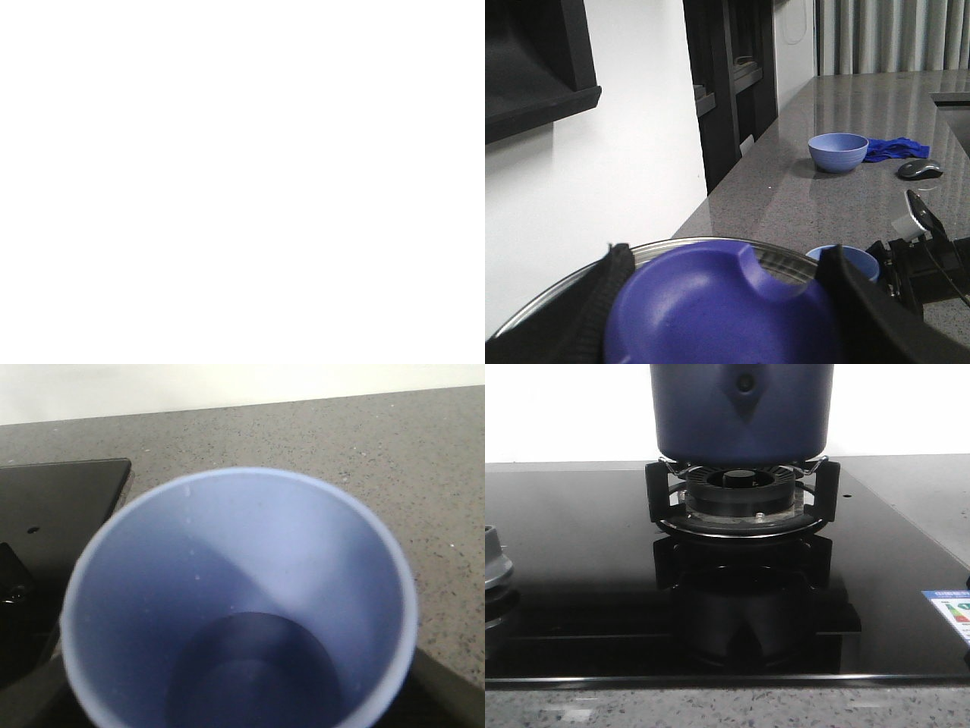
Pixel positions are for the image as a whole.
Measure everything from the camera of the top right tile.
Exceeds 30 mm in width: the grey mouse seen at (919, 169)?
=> yes
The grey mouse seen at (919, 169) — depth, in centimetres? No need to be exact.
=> 85
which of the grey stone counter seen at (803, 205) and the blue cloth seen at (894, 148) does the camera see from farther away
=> blue cloth
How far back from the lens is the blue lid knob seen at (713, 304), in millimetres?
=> 108
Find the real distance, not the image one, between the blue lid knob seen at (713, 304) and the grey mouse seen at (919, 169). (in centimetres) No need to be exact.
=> 86
